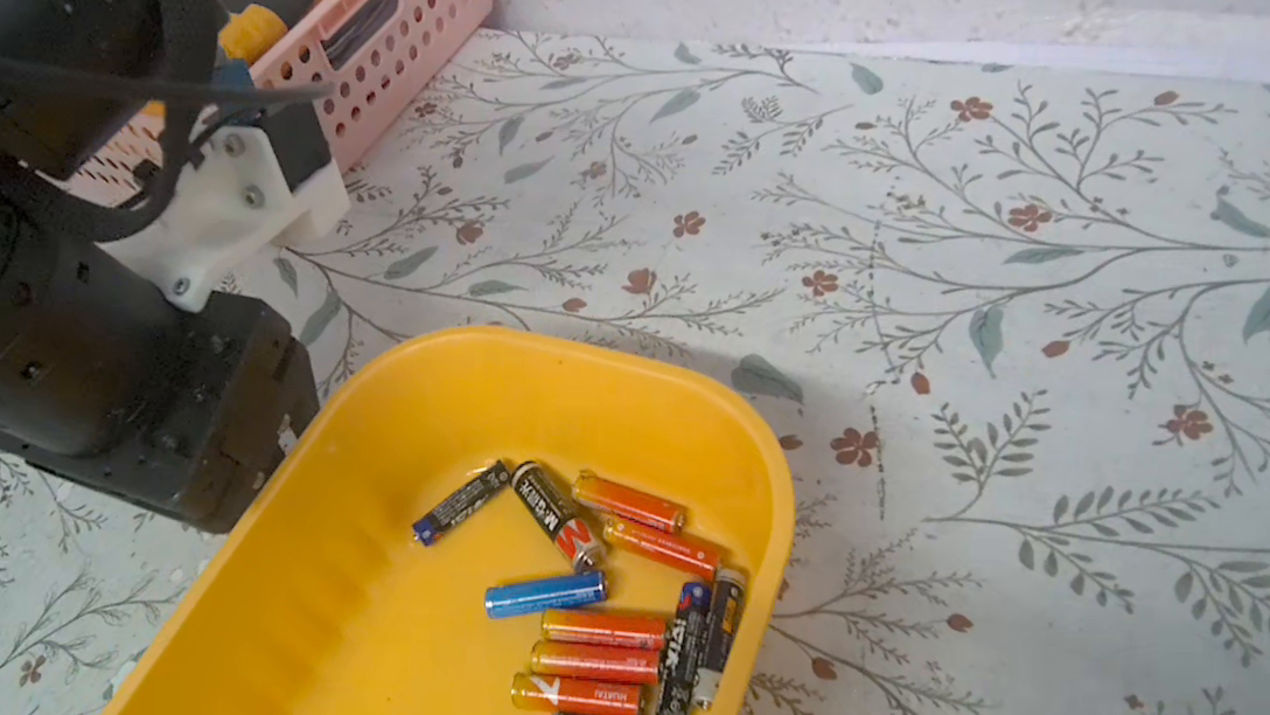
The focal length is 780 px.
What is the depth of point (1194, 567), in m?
0.242
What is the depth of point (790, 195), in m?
0.379
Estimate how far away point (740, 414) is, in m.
0.236
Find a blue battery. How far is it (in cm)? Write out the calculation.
Location: (555, 594)
Edge pixels: (484, 604), (606, 585)
Span in pixels = √((606 - 484)² + (604 - 585)²) = 123 px
Physical span ≈ 4.5 cm
Distance = focal length · physical span / span in pixels = 780 · 4.5 / 123 = 28.5 cm
